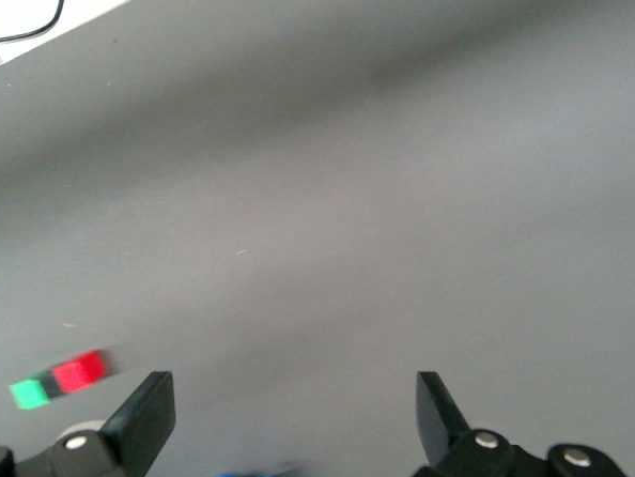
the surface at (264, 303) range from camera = 502 mm
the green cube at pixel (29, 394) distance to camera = 539 mm
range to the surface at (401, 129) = 449 mm
